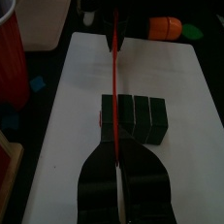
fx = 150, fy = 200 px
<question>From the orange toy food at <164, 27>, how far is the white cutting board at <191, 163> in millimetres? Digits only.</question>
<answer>235</answer>
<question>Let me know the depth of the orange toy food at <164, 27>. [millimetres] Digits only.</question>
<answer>334</answer>
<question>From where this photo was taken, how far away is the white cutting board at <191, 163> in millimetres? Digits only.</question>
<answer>203</answer>
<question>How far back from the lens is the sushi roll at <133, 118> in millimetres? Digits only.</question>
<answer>180</answer>
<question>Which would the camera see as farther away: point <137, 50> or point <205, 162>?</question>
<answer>point <137, 50></answer>
